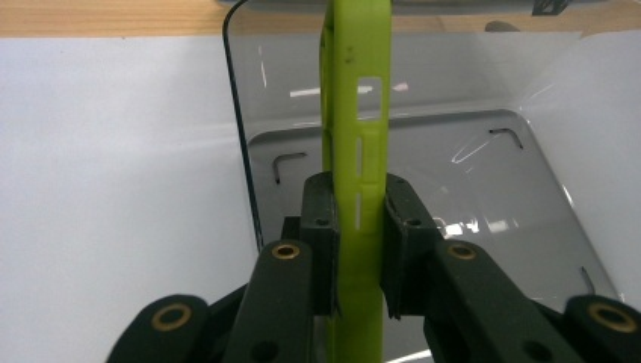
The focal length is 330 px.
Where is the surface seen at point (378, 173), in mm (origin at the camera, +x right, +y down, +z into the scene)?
(16, -2, 89)

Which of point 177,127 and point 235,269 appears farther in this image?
point 177,127

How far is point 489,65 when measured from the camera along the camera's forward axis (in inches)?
11.00

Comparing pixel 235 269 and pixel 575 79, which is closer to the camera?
pixel 235 269

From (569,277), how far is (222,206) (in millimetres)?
224

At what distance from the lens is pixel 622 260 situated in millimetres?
226

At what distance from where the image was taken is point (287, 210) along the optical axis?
0.20m

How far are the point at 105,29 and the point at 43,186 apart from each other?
0.442 ft

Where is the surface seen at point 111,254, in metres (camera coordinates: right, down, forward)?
(-0.109, 0.038, 0.169)

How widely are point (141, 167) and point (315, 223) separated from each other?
153mm

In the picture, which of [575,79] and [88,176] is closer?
[88,176]

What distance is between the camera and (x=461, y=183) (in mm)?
226

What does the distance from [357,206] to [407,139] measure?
0.15 m

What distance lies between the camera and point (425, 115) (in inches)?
9.60

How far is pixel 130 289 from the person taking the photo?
0.539ft

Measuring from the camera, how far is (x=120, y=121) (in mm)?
199

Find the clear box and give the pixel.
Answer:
(424, 99)

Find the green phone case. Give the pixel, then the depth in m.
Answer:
(356, 136), 0.087 m

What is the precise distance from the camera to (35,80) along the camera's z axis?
19.9 cm
